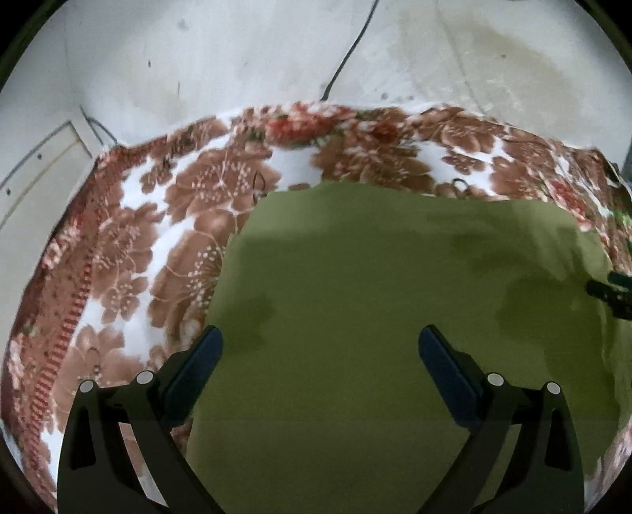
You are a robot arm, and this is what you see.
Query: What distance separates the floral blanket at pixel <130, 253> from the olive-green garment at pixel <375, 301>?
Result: ~34.6 centimetres
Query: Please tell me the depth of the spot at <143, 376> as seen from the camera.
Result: ~6.2 centimetres
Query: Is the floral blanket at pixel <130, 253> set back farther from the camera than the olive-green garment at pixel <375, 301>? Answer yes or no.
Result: Yes
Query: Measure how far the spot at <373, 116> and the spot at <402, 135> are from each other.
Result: ~7.8 centimetres
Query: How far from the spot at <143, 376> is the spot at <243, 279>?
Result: ~14.2 centimetres
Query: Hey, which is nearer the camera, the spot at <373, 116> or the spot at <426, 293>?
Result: The spot at <426, 293>
